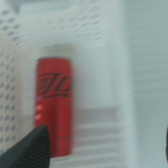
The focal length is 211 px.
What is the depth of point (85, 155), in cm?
32.5
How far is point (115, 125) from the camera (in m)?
0.336
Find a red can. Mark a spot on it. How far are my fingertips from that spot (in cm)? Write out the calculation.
Where the fingertips would meet: pixel (108, 139), depth ~ 11.9 cm
Red can: pixel (52, 109), depth ~ 26.6 cm
Ahead = object depth - fingertip depth = 26.6 - 11.9 = 14.7 cm
Right of the fingertips ~ -6.4 cm
Down from the fingertips ~ 0.2 cm
Total distance = sqrt(ahead**2 + right**2 + down**2) = sqrt(14.7**2 + (-6.4)**2 + 0.2**2) = 16.0 cm
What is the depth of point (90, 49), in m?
0.356
